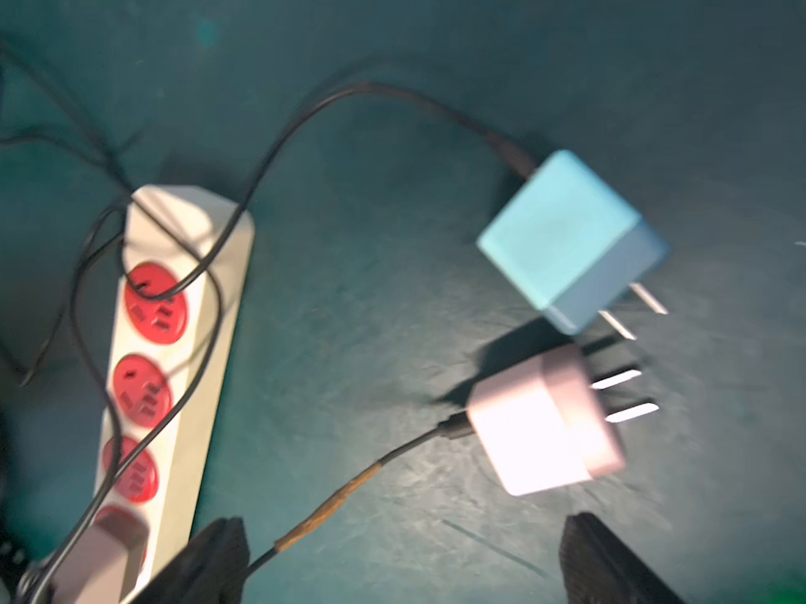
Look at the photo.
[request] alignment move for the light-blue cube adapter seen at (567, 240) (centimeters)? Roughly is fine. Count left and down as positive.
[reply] [-5, -5]
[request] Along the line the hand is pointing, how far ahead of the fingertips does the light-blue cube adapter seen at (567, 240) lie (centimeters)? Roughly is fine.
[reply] 7
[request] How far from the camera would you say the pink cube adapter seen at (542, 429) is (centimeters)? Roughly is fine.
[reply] 15
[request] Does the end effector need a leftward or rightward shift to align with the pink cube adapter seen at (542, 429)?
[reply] right
